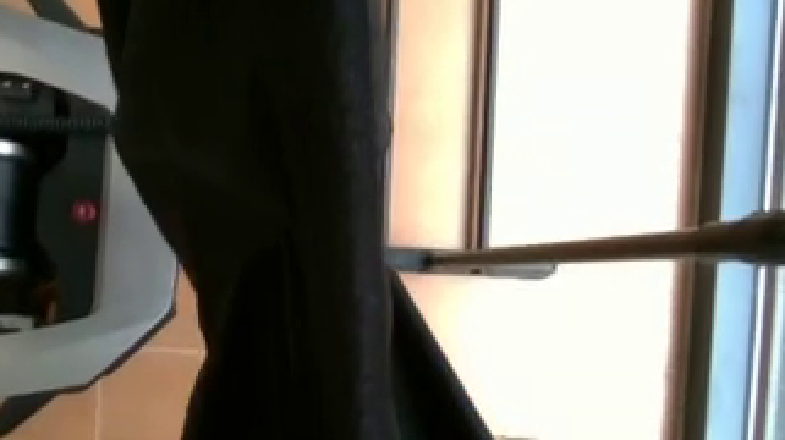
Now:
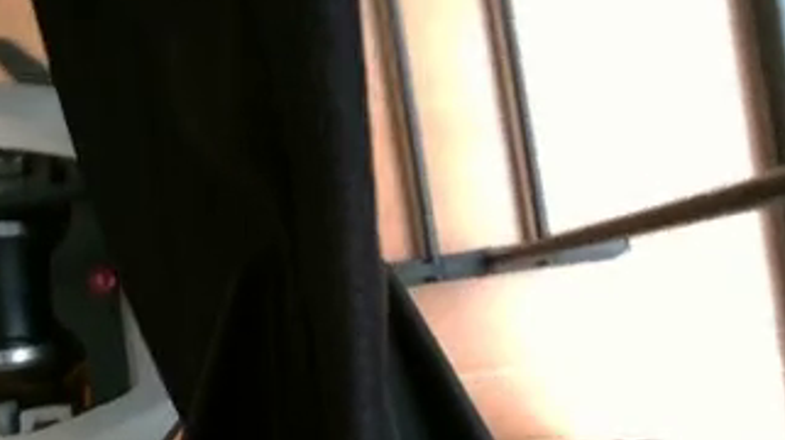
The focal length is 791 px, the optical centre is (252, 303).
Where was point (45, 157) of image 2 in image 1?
[51, 90]
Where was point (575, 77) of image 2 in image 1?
[540, 110]
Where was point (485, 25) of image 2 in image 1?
[470, 47]
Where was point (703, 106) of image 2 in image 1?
[644, 159]
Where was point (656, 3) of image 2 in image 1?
[624, 59]
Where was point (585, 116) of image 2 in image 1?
[541, 147]
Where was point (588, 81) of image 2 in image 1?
[550, 117]
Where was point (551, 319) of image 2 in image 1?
[474, 321]
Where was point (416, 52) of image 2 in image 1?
[404, 58]
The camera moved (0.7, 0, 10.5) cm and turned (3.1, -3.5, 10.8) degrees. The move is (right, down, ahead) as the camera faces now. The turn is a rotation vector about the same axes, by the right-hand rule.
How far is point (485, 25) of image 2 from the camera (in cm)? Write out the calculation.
In image 1: (470, 47)
Lens distortion: small
Corrected for the turn = (470, 47) rotated by (-3.1, 3.5, -10.8) degrees = (470, 49)
Parallax in y = 49 − 25 = 24 px
Pixels from centre = 49 − 303 = -254 px
Depth = (focal length × move down − pixels from centre × move ahead) ÷ parallax = (791 × 0 − (-254) × 10.5) ÷ 24 = (0 − (-2667)) ÷ 24 = 2667 ÷ 24 = 111.1 cm
